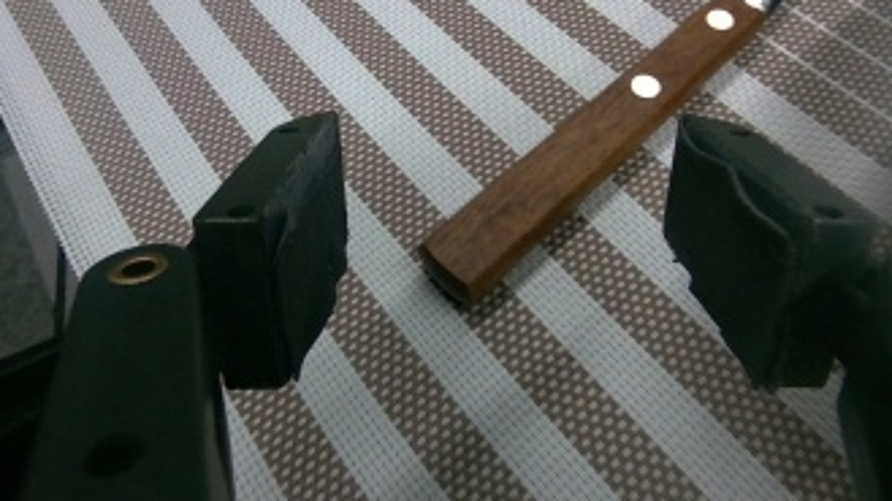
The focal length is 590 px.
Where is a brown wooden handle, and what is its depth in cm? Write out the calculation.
Position in the image: (478, 242)
Edge pixels: (569, 117), (616, 166)
Span in pixels = √((616 − 569)² + (166 − 117)²) = 68 px
Real span ≈ 1.4 cm
Depth = focal length × real span / span in pixels = 590 × 1.4 / 68 = 12.1 cm
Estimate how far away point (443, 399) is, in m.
0.110
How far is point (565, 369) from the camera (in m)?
0.111
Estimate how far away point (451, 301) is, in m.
0.119
